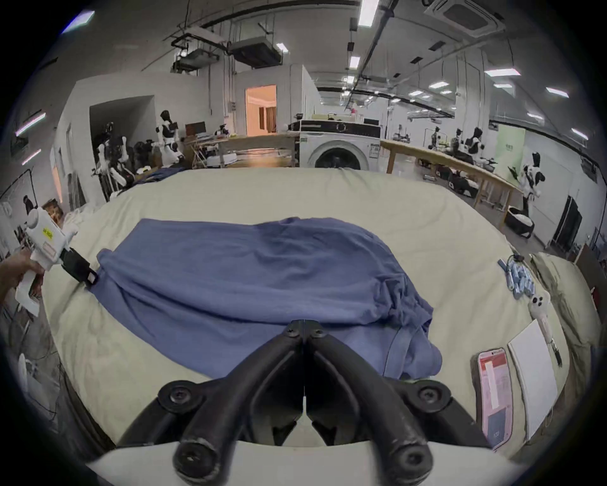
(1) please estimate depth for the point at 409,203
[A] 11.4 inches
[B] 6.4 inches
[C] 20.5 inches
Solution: [C]
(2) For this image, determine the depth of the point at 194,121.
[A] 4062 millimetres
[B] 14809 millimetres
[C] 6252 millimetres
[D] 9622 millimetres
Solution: [A]
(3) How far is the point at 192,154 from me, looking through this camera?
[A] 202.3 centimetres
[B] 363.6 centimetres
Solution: [B]
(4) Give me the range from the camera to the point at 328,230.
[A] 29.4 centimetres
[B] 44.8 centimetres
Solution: [A]
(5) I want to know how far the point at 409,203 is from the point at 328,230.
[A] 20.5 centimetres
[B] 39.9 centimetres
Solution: [B]
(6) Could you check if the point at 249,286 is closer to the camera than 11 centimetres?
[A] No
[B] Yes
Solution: [A]
